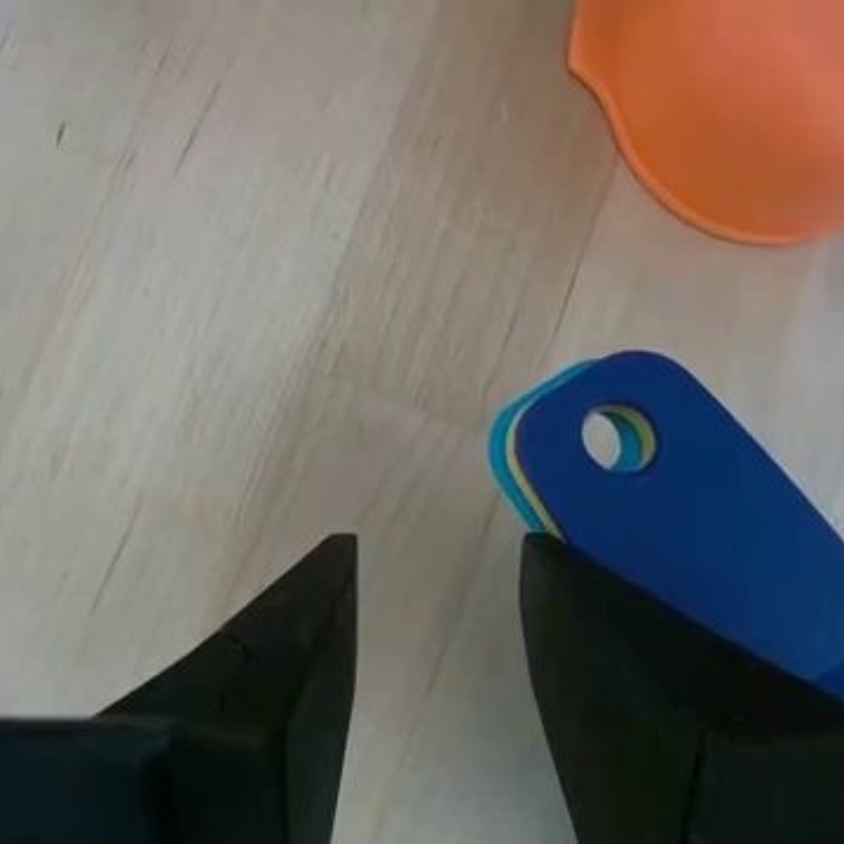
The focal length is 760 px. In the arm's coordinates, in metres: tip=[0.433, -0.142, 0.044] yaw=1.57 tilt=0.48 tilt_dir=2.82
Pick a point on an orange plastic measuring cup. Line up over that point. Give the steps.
Orange plastic measuring cup: pixel (814, 116)
Where the gripper would land: (383, 550)
Error right in the image ≈ 0.067 m
Error up in the image ≈ 0.074 m
Image right, in the arm's axes = (cos(yaw), sin(yaw)) = (cos(1.57), sin(1.57)) = (0.001, 1.000)
Image up, in the arm's axes = (-sin(yaw), cos(yaw)) = (-1.000, 0.001)
Move = error right × image right + error up × image up = 0.067 × (0.001, 1.000) + 0.074 × (-1.000, 0.001) = (-0.074, 0.067) m
Goal = tip + move = (0.433, -0.142) + (-0.074, 0.067) = (0.359, -0.075) m
Length of the move = √((-0.074)² + 0.067²) = 0.100 m
Lined up already (within 0.02 m)? 0.100 ≥ 0.02, so no
